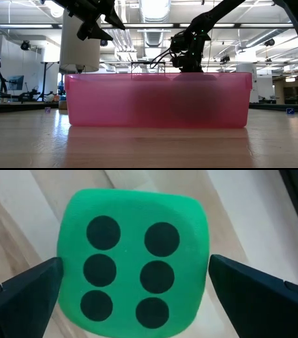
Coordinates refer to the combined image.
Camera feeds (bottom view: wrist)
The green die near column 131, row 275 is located 8 mm from the end effector's fingertips.
